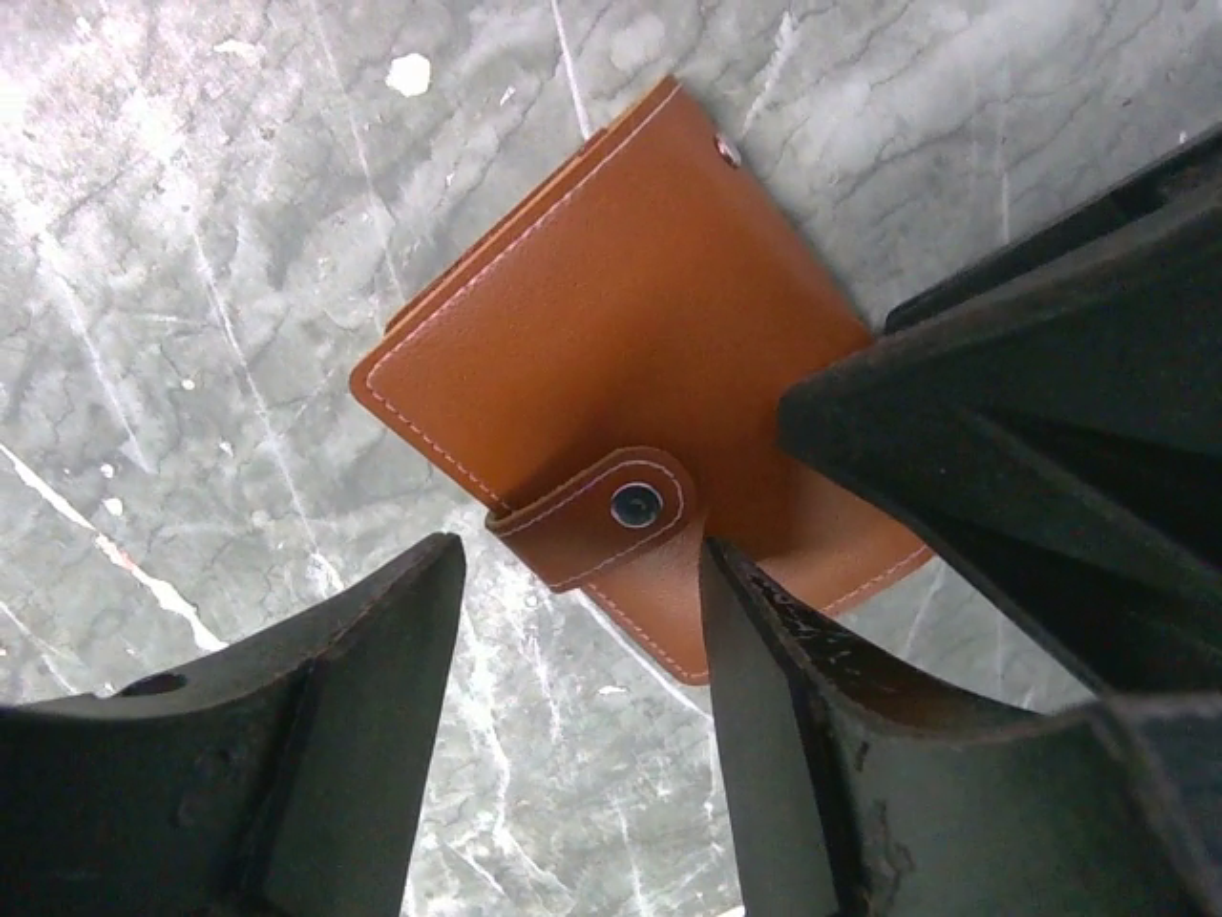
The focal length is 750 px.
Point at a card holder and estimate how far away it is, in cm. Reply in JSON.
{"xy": [596, 371], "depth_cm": 13.4}
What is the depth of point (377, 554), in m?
0.169
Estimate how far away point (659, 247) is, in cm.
12.7
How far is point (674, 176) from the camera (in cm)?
12.3
